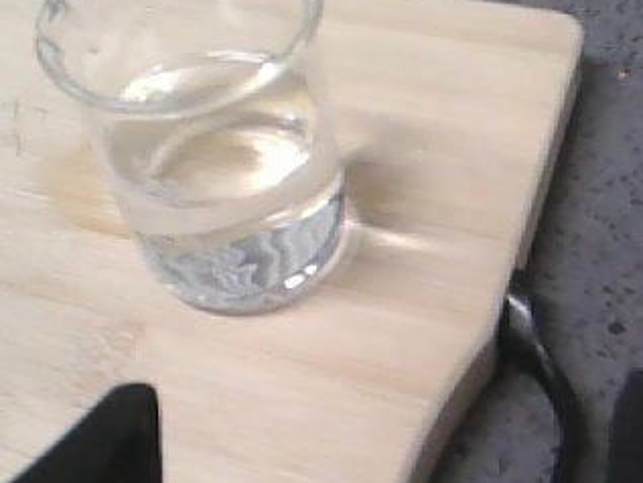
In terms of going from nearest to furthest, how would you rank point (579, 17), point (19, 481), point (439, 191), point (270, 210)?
point (19, 481)
point (270, 210)
point (439, 191)
point (579, 17)

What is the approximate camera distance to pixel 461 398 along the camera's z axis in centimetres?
18.6

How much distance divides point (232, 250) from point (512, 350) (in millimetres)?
58

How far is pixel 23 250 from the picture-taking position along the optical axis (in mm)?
216

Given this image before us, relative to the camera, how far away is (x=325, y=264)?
202mm

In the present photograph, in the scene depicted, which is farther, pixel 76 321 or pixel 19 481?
pixel 76 321

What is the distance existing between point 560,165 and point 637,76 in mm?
39

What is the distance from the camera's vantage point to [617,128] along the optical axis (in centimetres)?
24.1

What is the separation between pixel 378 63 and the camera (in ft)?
0.789

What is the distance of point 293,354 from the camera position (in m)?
0.190

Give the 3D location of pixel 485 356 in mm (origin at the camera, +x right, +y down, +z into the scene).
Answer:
(31, 22, 189)

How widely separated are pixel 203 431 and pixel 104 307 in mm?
37

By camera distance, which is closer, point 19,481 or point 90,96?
point 19,481

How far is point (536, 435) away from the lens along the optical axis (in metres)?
0.190

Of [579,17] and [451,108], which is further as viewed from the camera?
[579,17]

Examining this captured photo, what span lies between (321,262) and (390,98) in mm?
53

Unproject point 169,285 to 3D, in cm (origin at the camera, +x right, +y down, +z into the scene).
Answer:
(-3.0, 0.8, 20.0)

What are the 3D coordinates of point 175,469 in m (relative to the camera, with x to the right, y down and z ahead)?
(-0.025, 0.039, 0.178)

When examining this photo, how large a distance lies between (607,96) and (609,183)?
0.100 feet

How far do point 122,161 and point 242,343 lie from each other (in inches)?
1.69

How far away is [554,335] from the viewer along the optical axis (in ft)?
0.672

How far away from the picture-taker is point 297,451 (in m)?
0.177

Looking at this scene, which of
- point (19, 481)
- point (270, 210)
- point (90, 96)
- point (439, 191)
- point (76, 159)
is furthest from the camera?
point (76, 159)
